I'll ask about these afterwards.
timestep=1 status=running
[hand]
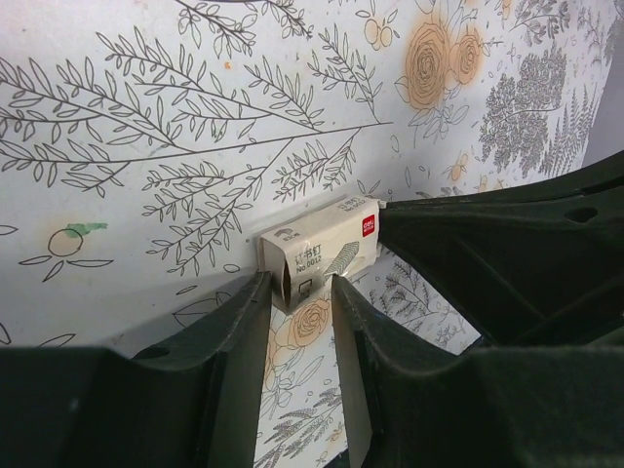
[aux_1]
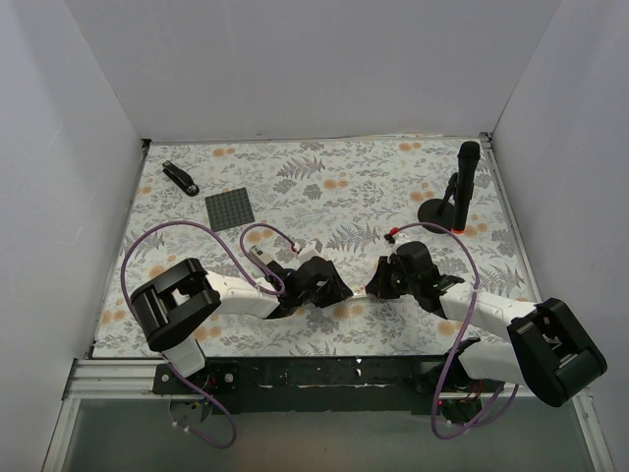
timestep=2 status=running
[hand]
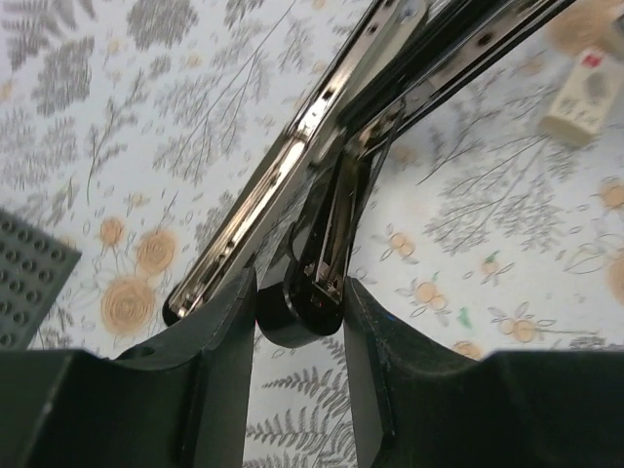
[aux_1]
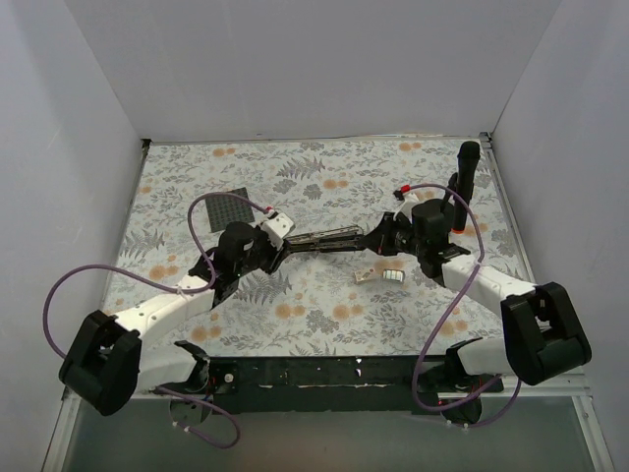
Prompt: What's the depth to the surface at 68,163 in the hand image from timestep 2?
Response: 11.4 inches from the camera.

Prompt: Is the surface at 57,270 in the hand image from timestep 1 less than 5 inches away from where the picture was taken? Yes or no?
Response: Yes

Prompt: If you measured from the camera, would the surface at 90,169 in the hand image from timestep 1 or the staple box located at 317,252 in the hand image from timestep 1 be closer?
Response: The surface at 90,169 in the hand image from timestep 1 is closer.

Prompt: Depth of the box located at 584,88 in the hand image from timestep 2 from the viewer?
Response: Approximately 9.2 inches.

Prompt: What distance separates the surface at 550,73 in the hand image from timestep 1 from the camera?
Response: It's roughly 12.1 inches from the lens.

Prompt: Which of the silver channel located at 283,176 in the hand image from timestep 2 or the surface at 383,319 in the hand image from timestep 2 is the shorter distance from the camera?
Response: The nearer one is the surface at 383,319 in the hand image from timestep 2.

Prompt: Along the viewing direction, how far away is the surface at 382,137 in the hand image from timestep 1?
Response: I'd estimate 7.3 inches.

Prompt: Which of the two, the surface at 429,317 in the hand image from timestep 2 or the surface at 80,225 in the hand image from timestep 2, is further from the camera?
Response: The surface at 80,225 in the hand image from timestep 2 is farther.

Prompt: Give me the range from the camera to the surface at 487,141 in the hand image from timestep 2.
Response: 9.9 inches.

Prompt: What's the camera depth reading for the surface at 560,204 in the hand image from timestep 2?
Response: Maybe 9.4 inches.

